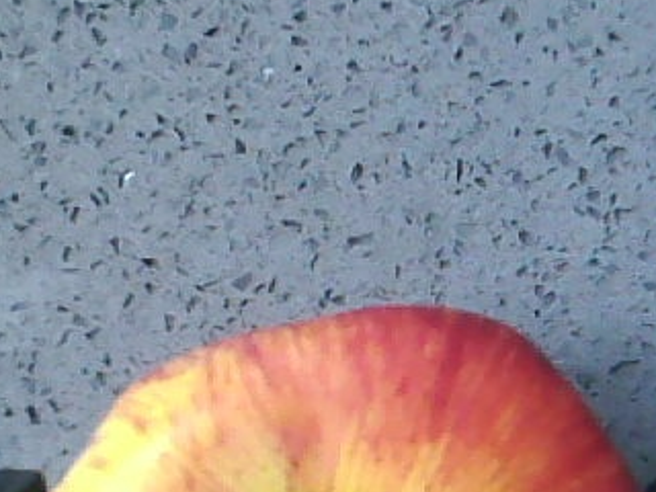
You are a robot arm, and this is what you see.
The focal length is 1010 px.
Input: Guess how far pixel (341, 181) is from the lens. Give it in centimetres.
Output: 16.2 cm
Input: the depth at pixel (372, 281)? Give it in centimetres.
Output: 15.8 cm
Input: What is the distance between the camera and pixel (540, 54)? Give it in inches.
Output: 6.6 in
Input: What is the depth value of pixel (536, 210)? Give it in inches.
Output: 6.3 in
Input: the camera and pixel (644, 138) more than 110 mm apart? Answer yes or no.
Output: Yes
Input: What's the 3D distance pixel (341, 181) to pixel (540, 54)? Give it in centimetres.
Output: 3.9 cm
